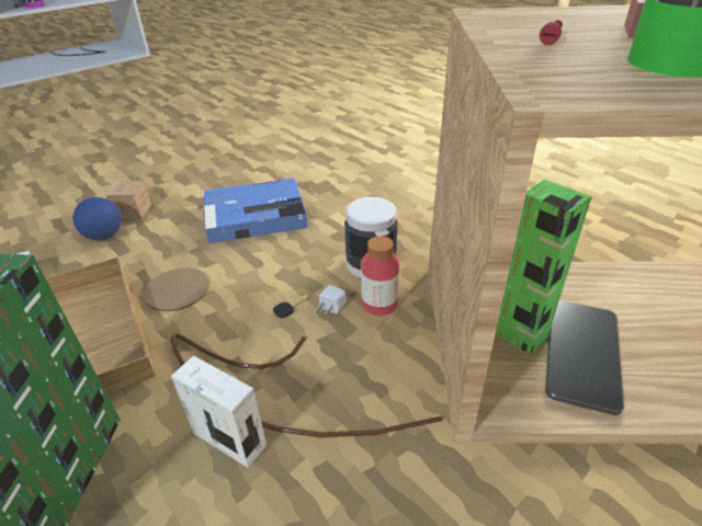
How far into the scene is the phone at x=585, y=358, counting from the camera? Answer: About 534 mm.
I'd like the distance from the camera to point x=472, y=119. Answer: About 395 mm.
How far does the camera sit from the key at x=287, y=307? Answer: About 639 mm.
